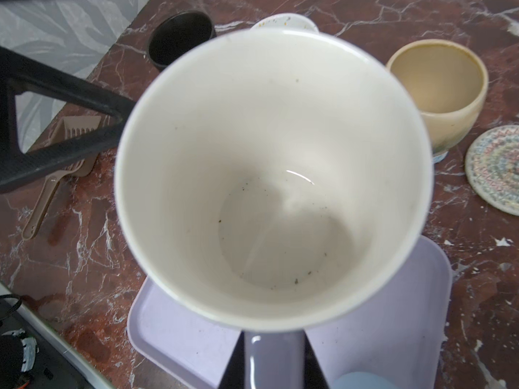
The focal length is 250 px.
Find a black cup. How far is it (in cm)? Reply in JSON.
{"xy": [180, 37], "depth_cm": 33.6}
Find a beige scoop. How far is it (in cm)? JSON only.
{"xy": [52, 186], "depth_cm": 37.5}
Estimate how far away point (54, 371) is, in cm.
28.5
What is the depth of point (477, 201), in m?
0.272
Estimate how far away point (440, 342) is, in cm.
22.2
